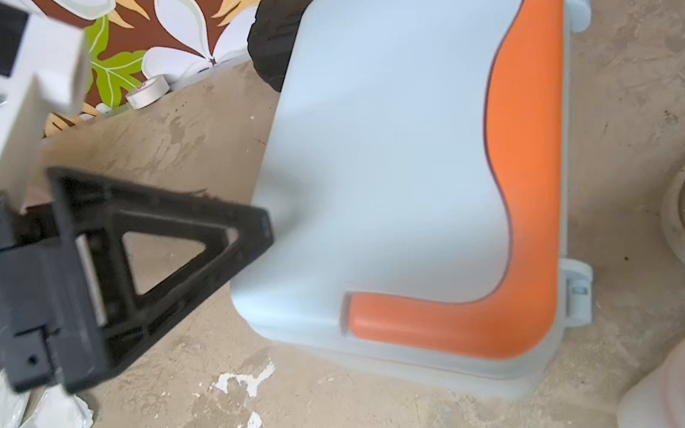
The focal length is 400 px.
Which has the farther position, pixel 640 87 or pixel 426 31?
pixel 640 87

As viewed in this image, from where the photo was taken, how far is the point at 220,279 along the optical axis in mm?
152

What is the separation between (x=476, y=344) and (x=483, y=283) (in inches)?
0.86

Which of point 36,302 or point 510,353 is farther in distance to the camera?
point 510,353

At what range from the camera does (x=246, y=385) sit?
347mm

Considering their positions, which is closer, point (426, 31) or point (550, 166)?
point (550, 166)

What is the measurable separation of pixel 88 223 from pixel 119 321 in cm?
3.0

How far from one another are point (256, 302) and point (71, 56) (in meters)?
0.128

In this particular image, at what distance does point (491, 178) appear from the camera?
175 mm

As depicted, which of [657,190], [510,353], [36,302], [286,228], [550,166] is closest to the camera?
[36,302]

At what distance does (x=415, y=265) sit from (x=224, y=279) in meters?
0.078

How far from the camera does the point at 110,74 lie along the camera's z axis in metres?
0.633

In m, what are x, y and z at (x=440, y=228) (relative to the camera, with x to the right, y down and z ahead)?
(0.040, 0.007, 0.174)

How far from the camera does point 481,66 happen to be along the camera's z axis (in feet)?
0.663

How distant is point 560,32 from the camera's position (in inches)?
7.82

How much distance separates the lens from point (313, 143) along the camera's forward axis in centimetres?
22.3

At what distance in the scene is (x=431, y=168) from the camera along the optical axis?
18.8cm

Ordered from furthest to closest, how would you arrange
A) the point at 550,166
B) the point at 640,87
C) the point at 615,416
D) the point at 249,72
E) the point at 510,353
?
the point at 249,72 > the point at 640,87 > the point at 615,416 > the point at 550,166 > the point at 510,353

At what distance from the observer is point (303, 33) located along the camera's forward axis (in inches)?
10.60

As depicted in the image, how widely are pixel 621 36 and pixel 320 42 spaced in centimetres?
26.4

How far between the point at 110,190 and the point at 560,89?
7.21 inches

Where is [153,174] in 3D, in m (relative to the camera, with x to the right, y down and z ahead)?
(-0.254, -0.048, 0.532)

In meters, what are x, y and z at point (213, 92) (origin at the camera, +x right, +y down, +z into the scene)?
(-0.178, -0.152, 0.557)
